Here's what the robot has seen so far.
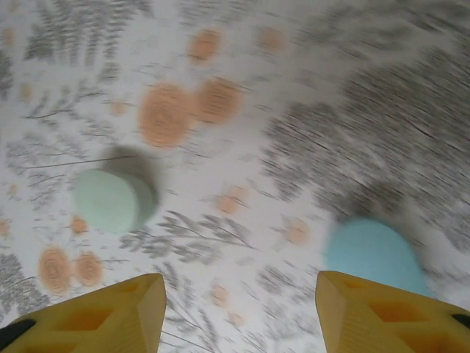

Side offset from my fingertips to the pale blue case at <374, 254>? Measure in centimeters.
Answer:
6.4 to the right
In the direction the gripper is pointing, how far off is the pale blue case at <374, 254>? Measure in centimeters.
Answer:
3.6
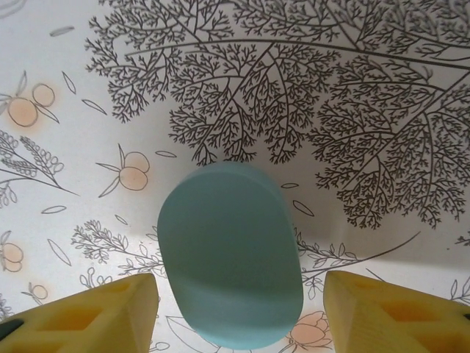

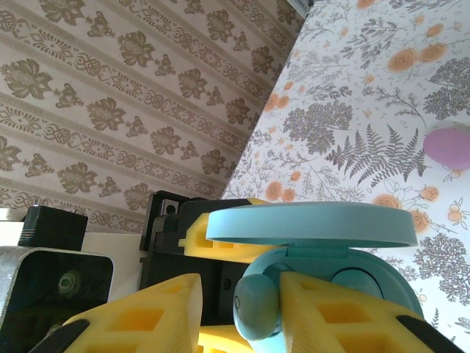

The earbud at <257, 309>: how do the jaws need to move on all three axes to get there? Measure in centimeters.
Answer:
0.5 to the right, 0.1 down, 0.8 back
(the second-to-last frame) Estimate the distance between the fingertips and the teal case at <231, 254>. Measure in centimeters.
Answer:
1.9
